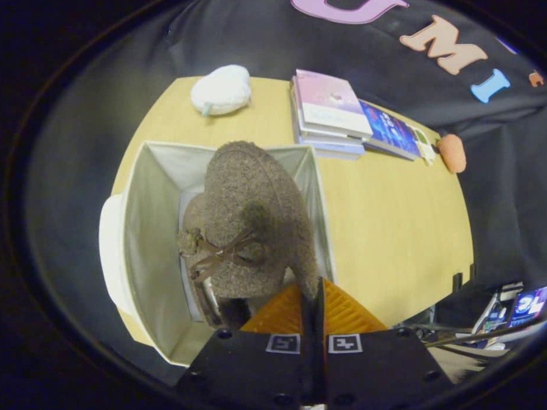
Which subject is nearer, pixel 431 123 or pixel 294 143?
pixel 294 143

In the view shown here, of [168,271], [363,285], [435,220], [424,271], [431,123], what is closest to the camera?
[168,271]

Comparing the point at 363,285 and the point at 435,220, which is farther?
the point at 435,220

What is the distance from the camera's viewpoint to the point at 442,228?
1.471 feet

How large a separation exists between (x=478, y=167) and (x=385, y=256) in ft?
3.417

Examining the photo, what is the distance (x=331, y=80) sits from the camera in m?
0.401

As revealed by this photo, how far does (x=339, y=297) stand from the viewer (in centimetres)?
10.4

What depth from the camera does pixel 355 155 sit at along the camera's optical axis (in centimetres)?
40.8

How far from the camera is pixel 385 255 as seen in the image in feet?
1.193

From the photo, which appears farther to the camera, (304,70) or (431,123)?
(431,123)

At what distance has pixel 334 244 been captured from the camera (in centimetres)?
34.5

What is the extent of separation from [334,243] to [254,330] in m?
0.298

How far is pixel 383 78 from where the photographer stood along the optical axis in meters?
0.510

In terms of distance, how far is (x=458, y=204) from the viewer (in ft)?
1.723

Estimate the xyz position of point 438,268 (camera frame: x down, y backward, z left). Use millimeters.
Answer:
(222, -393, -483)

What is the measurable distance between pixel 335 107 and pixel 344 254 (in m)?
0.357

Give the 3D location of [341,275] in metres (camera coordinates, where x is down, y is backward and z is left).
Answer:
(0.154, -0.328, -0.123)

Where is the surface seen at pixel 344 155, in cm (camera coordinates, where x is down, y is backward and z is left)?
(-13.1, -40.5, -15.7)

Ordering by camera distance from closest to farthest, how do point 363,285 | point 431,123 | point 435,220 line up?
point 363,285
point 435,220
point 431,123

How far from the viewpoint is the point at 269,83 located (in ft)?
1.522

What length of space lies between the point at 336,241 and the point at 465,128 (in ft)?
3.919

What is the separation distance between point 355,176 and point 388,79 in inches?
22.63

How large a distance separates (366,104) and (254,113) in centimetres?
32.2
